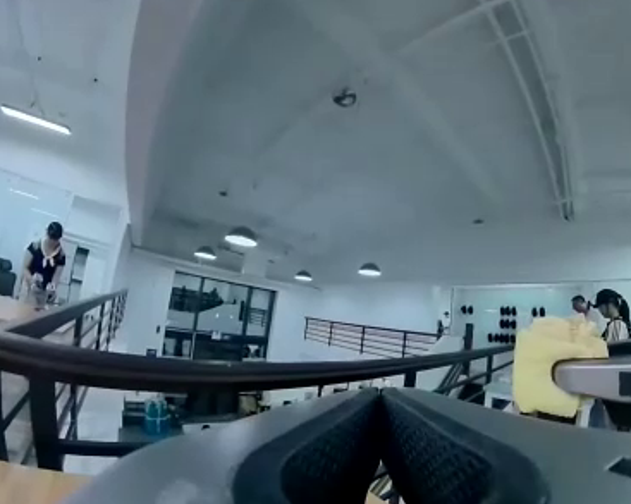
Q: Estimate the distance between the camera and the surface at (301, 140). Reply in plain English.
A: Estimated at 11.5 feet.
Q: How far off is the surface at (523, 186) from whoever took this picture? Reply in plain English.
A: Depth: 10.5 feet.
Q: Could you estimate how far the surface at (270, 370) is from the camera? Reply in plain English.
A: 2.5 feet or so.
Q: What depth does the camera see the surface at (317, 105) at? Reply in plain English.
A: Maybe 9.4 feet.
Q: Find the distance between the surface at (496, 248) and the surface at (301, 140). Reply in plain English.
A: It comes to 13.6 feet.
